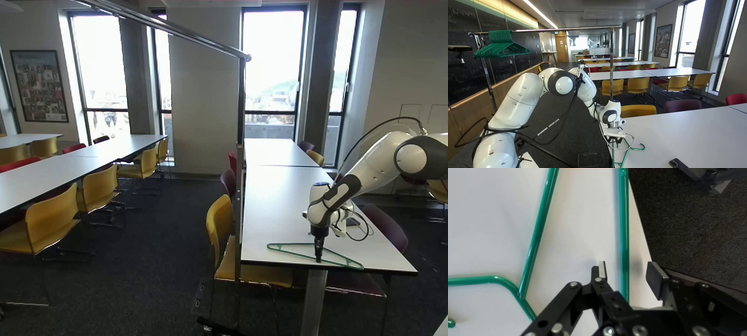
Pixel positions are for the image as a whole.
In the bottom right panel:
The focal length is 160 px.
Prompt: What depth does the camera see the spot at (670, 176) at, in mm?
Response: It's roughly 846 millimetres from the lens.

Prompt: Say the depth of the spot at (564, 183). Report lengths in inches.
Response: 6.1 inches.

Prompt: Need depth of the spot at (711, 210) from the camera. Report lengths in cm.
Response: That's 89.5 centimetres.

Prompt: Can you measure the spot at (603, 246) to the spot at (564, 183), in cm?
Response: Roughly 7.3 centimetres.

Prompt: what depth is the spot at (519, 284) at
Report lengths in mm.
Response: About 182 millimetres.

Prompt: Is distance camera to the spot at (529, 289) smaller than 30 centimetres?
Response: Yes

